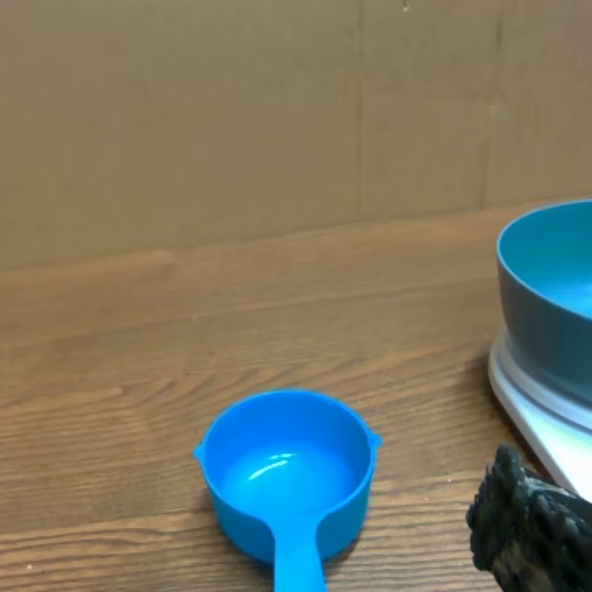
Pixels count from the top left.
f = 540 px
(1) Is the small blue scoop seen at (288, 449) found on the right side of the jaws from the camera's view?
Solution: yes
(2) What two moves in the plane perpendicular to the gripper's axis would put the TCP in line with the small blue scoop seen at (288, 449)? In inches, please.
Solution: 1.3 inches to the right and 5.7 inches down
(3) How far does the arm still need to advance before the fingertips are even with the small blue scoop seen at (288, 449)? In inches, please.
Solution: 6.7 inches
